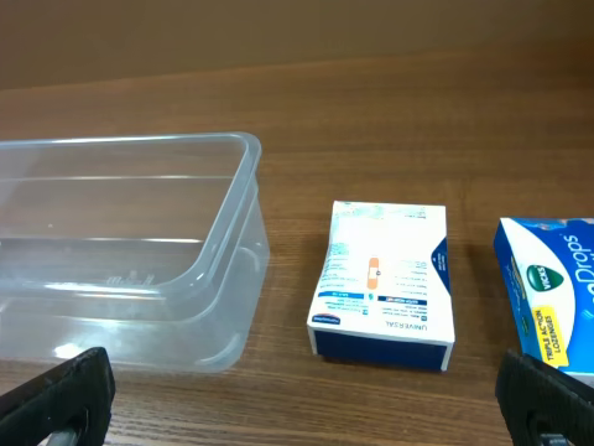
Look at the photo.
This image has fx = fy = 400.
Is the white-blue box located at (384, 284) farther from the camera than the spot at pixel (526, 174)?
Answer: nope
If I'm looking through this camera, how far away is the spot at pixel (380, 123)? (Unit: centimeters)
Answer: 44.0
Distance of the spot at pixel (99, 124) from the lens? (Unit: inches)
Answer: 21.3
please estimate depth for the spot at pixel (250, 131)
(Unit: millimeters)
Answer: 469
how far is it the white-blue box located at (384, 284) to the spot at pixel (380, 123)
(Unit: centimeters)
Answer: 25.8
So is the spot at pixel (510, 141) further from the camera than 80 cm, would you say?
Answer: nope
